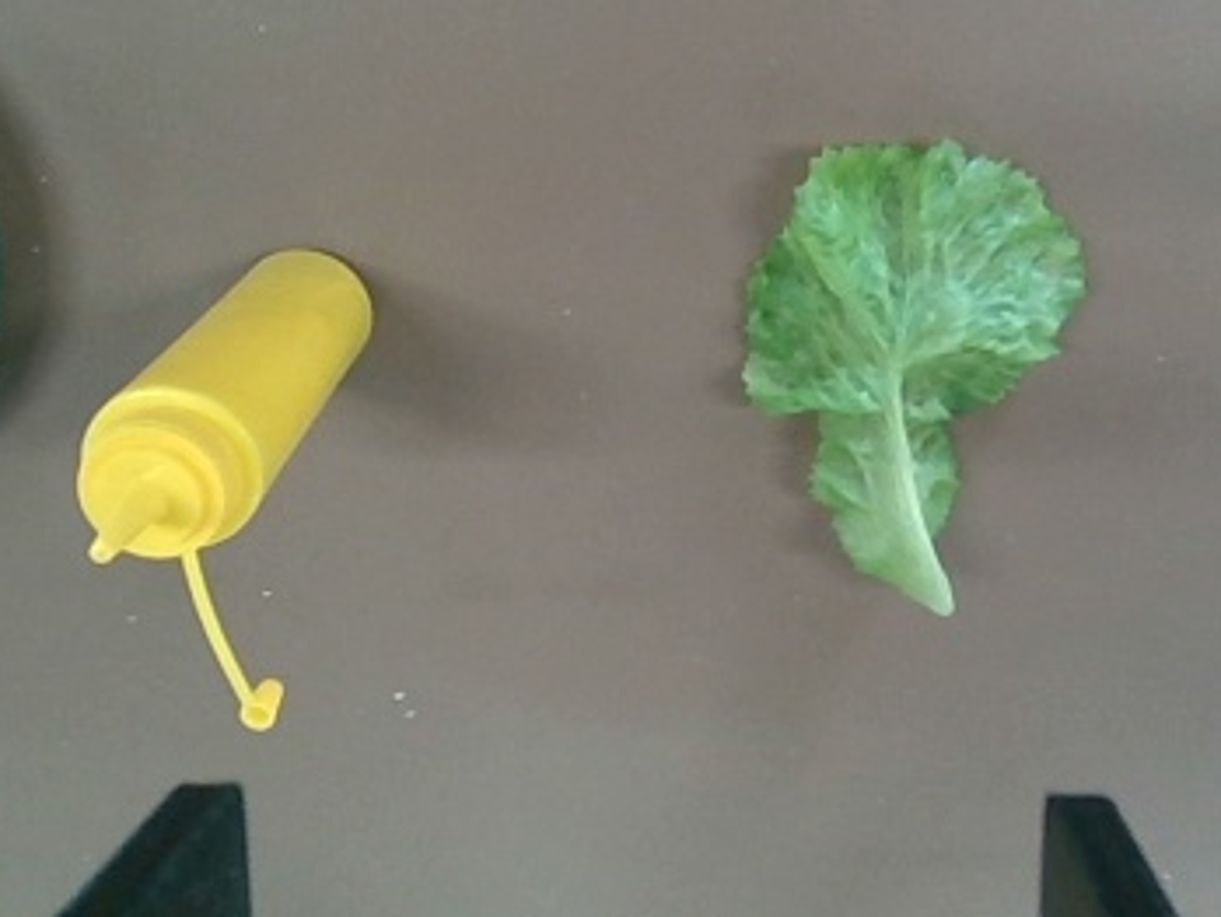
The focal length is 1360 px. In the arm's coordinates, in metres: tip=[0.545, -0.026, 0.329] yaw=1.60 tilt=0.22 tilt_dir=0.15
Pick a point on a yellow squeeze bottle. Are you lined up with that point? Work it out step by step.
Yellow squeeze bottle: at (183, 456)
Going straight down, the gripper lands at: (680, 194)
Error right in the image ≈ -0.125 m
Error up in the image ≈ -0.029 m
Image right, in the arm's axes = (cos(yaw), sin(yaw)) = (cos(1.60), sin(1.60)) = (-0.029, 1.000)
Image up, in the arm's axes = (-sin(yaw), cos(yaw)) = (-1.000, -0.029)
Move = error right × image right + error up × image up = -0.125 × (-0.029, 1.000) + (-0.029) × (-1.000, -0.029) = (0.033, -0.124) m
Goal = tip + move = (0.545, -0.026) + (0.033, -0.124) = (0.578, -0.150) m
Distance to move = √(0.033² + (-0.124)²) = 0.128 m
Lined up (within 0.02 m)? 0.128 ≥ 0.02, so no
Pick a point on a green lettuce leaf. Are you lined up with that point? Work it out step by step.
Green lettuce leaf: at (921, 274)
Going straight down, the gripper lands at: (680, 194)
Error right in the image ≈ 0.083 m
Error up in the image ≈ -0.025 m
Image right, in the arm's axes = (cos(yaw), sin(yaw)) = (cos(1.60), sin(1.60)) = (-0.029, 1.000)
Image up, in the arm's axes = (-sin(yaw), cos(yaw)) = (-1.000, -0.029)
Move = error right × image right + error up × image up = 0.083 × (-0.029, 1.000) + (-0.025) × (-1.000, -0.029) = (0.023, 0.084) m
Goal = tip + move = (0.545, -0.026) + (0.023, 0.084) = (0.568, 0.058) m
Distance to move = √(0.023² + 0.084²) = 0.087 m
Lined up (within 0.02 m)? 0.087 ≥ 0.02, so no
